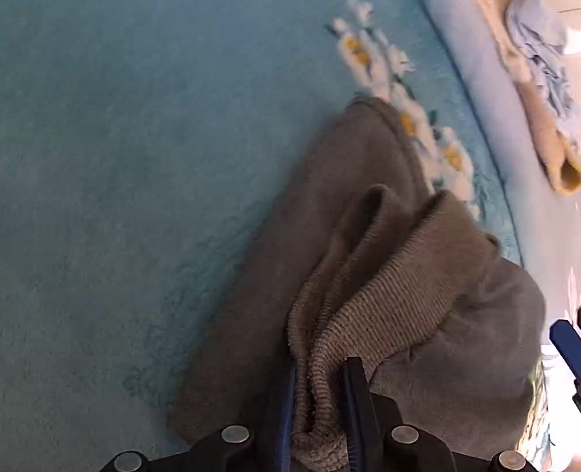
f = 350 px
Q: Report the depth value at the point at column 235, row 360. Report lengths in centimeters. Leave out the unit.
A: 14
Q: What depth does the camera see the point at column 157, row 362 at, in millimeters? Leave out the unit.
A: 138
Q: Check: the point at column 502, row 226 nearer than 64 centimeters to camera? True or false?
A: true
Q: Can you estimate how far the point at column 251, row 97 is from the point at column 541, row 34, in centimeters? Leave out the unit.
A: 46
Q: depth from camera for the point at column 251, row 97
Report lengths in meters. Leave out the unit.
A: 0.19
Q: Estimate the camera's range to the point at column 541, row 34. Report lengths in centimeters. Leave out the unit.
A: 35
